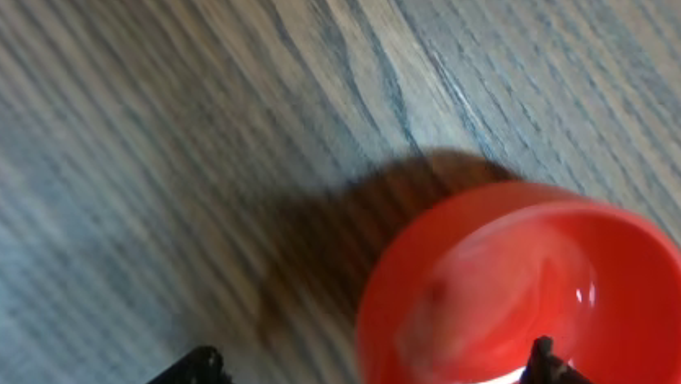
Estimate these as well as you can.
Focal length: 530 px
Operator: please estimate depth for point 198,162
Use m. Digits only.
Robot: 0.108
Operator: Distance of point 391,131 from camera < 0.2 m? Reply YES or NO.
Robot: YES.
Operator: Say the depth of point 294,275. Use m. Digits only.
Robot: 0.113
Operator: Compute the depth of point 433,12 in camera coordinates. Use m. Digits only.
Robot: 0.110
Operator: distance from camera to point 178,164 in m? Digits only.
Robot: 0.107
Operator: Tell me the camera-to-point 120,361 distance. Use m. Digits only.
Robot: 0.111
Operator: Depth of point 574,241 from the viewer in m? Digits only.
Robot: 0.112
